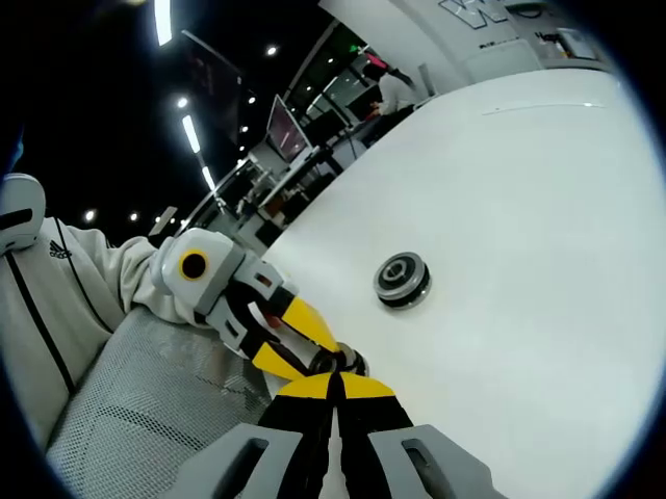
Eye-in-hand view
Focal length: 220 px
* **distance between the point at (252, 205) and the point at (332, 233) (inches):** 143.1
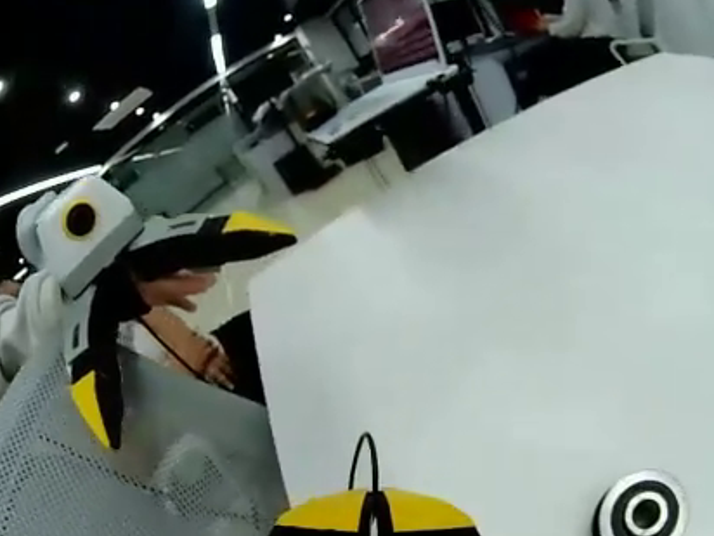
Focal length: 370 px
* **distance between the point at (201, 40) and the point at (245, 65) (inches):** 38.6
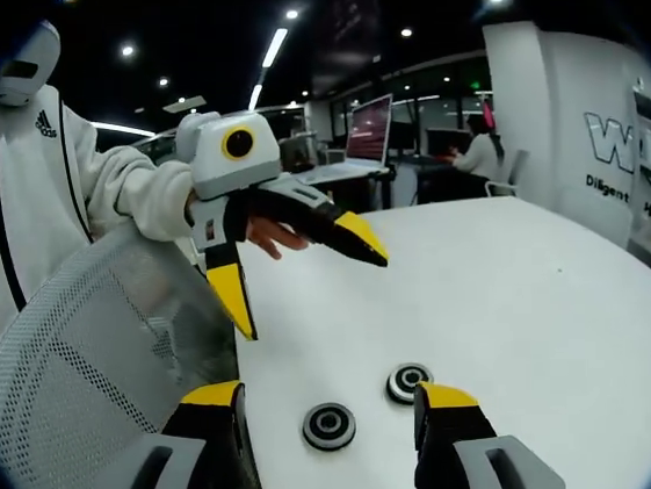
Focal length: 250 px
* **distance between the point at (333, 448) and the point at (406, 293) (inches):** 9.5
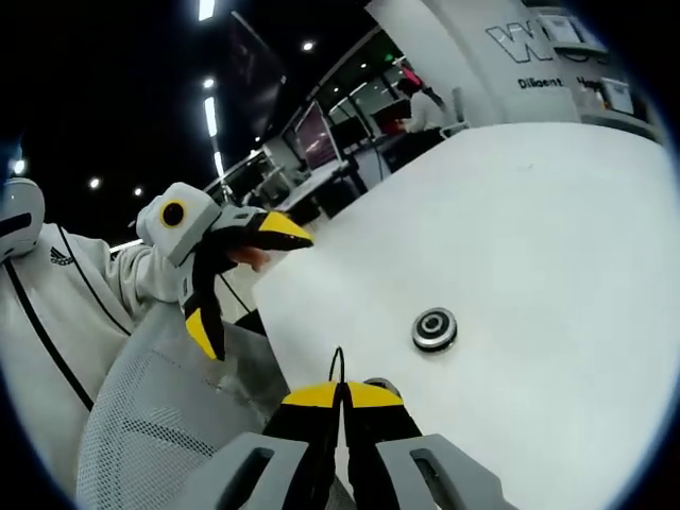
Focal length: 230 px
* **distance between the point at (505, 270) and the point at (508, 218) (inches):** 4.4
